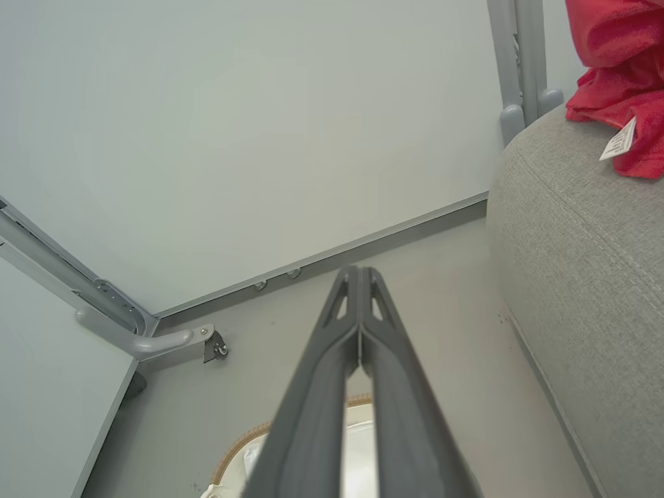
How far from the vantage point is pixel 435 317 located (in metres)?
0.634

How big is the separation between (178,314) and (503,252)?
36.93 inches

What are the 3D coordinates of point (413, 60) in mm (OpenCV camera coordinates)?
(133, -309, 547)

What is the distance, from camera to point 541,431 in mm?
436

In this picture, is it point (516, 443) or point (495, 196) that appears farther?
point (516, 443)

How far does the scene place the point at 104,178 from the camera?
2.228 ft

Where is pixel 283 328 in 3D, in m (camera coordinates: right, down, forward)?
(-0.113, 0.185, 0.797)

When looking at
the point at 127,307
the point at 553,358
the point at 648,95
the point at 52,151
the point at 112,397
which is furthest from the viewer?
the point at 127,307

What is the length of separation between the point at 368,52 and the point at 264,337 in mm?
627

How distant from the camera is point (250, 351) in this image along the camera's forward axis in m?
0.792

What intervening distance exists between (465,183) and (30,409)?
915 millimetres

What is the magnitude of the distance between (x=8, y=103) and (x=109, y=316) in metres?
0.493

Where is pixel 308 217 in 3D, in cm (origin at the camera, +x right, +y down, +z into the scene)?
(-5.0, -6.8, 74.1)

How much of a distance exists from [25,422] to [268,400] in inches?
16.38

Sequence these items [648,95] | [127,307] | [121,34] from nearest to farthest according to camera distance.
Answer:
[648,95]
[121,34]
[127,307]

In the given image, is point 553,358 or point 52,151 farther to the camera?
point 52,151

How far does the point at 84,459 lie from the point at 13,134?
0.623 metres

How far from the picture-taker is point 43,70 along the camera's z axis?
0.549m

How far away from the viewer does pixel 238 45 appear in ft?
1.756

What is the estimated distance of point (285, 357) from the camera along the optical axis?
734mm

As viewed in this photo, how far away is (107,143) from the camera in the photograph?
0.633 m

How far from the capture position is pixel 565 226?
262mm
